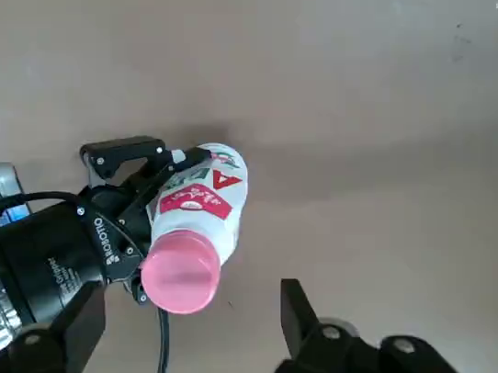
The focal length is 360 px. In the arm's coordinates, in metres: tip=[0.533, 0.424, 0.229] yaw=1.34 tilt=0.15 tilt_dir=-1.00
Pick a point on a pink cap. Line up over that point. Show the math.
Pink cap: pixel (181, 273)
Going straight down, the gripper lands at: (203, 258)
Error right in the image ~ -0.012 m
Error up in the image ~ -0.008 m
Image right, in the arm's axes = (cos(yaw), sin(yaw)) = (cos(1.34), sin(1.34)) = (0.229, 0.973)
Image up, in the arm's axes = (-sin(yaw), cos(yaw)) = (-0.973, 0.229)
Move = error right * image right + error up * image up = -0.012 * (0.229, 0.973) + (-0.008) * (-0.973, 0.229) = (0.005, -0.014) m
Target = tip + move = (0.533, 0.424) + (0.005, -0.014) = (0.538, 0.410) m
Distance to move = sqrt(0.005**2 + (-0.014)**2) = 0.015 m
Lined up before the move (within 0.02 m)? 0.015 < 0.02, so yes
